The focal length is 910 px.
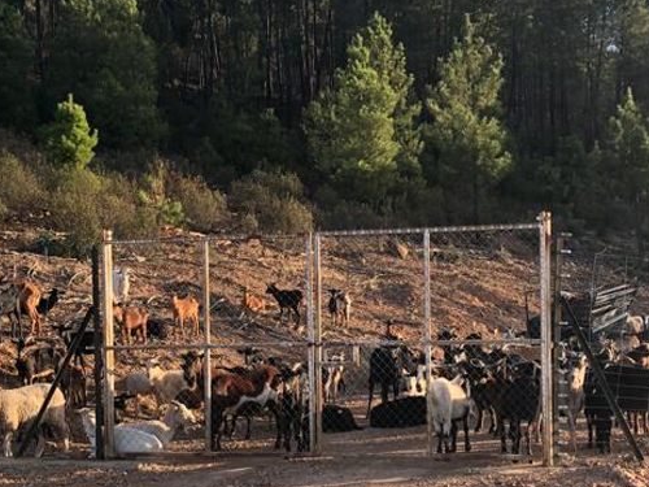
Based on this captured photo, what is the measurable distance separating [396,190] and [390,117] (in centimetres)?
325

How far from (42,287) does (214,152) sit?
24155 mm

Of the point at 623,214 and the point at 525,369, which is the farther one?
the point at 623,214

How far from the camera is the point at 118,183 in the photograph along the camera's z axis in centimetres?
3479

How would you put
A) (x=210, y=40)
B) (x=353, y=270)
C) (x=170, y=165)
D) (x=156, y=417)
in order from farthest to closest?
(x=210, y=40), (x=170, y=165), (x=353, y=270), (x=156, y=417)

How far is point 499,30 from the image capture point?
182 feet

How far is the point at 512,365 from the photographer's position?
13.2 metres

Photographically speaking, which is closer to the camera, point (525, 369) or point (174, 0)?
point (525, 369)

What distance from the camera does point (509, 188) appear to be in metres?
46.4

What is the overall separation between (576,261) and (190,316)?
74.6 feet

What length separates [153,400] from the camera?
1451cm

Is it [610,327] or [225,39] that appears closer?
[610,327]

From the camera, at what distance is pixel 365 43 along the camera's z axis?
43.5 meters

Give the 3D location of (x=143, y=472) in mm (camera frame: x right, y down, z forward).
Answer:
(-2112, 2656, 10574)

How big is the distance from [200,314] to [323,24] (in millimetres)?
38788

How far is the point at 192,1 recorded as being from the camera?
54.7m

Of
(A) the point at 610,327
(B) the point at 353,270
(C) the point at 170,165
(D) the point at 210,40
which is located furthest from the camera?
(D) the point at 210,40

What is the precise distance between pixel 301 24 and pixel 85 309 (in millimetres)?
39601

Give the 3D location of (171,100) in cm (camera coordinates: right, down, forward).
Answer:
(-867, -811, 5102)

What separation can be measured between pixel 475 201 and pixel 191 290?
2162cm

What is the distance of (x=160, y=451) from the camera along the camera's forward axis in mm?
11301

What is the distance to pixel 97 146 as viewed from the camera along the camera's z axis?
134ft

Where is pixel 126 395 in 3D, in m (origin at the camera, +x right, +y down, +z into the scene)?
(-2.98, 2.28, 13.63)
